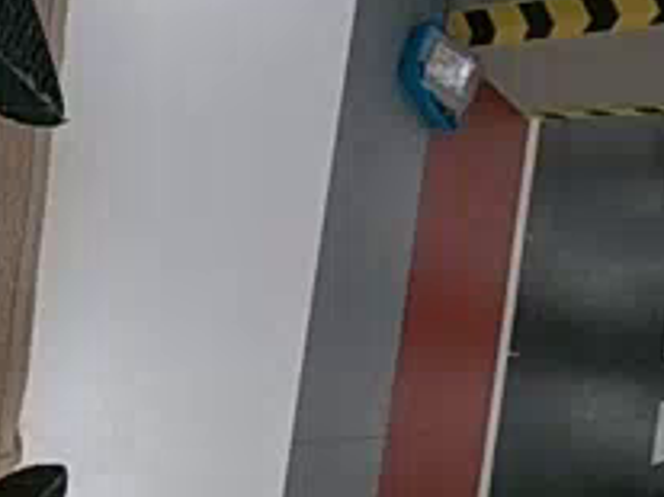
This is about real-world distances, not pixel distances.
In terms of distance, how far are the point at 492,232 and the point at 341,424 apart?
116.9cm

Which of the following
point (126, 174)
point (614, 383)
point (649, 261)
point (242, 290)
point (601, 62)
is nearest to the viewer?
point (126, 174)

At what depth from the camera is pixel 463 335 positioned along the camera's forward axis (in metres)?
2.62

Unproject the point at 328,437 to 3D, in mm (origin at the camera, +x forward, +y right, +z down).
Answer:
(1933, -9, 534)

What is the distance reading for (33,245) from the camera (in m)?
0.33

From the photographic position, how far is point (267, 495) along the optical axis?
1.591 feet

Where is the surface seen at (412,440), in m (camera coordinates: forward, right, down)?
(2.351, 0.275, 0.661)

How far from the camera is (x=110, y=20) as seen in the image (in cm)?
36.7

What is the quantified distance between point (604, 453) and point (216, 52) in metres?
4.72

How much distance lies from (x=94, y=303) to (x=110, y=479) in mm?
100

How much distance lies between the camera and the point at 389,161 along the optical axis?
2117mm

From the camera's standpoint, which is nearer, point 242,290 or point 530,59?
point 242,290

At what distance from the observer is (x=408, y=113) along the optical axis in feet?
7.21

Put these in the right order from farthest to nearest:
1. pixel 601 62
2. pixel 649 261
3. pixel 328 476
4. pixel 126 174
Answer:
pixel 649 261
pixel 601 62
pixel 328 476
pixel 126 174

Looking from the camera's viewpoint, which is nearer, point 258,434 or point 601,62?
point 258,434

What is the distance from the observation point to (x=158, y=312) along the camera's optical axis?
0.40m

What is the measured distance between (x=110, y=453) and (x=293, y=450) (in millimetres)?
1482

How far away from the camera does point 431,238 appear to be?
2.37m

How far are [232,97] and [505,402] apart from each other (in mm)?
2812

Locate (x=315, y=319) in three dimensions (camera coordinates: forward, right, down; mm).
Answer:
(1856, -43, 190)

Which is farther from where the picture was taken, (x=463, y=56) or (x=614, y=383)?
(x=614, y=383)

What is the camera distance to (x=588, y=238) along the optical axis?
3.89 meters

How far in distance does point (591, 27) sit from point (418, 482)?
1.58 m
